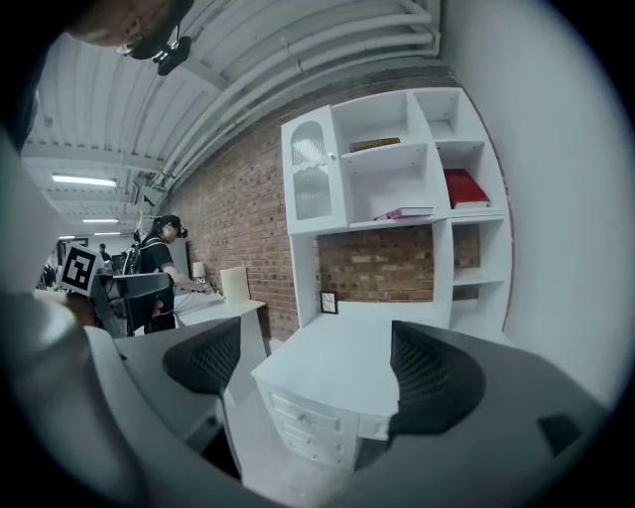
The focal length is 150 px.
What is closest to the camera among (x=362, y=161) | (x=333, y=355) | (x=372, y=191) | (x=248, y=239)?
(x=333, y=355)

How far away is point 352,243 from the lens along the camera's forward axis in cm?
92.3

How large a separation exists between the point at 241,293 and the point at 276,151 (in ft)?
4.241

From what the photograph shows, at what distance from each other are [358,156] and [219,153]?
5.981 ft

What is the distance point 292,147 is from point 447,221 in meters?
0.799

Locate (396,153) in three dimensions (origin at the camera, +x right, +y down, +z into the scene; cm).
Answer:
(36.0, -43.0, 56.1)

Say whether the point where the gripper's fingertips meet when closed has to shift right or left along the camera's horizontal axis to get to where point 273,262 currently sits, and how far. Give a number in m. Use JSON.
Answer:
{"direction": "left", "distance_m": 0.341}

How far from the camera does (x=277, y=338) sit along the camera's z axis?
4.117 feet

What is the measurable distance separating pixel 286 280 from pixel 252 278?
0.389 m

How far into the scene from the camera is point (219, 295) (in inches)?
59.44

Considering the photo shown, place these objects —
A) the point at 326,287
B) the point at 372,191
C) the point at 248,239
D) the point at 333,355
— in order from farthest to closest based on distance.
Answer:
the point at 248,239 > the point at 326,287 > the point at 372,191 > the point at 333,355

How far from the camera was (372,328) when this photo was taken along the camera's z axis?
674mm

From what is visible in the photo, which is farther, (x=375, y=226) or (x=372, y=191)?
(x=372, y=191)

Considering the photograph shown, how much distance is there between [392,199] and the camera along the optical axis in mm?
749

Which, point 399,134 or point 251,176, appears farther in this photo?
point 251,176

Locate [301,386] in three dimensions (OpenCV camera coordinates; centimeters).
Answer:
(-4.8, 44.3, 38.5)

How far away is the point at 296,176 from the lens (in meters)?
0.705

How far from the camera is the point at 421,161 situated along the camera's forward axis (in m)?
0.584

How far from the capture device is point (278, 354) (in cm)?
55.3

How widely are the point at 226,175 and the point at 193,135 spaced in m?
0.716

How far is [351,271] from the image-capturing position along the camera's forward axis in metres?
0.937

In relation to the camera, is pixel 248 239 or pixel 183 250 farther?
pixel 183 250

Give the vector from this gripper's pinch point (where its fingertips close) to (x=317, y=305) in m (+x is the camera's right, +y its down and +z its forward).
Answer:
(0.021, 0.312, 0.842)

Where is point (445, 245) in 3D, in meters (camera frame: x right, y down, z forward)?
(0.527, -0.015, 0.499)

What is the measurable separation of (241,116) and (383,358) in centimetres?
205.3

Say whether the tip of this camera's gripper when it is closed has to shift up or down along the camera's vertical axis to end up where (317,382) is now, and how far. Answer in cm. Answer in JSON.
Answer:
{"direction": "down", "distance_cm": 38.5}

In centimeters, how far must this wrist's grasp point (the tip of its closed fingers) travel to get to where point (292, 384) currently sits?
49.3
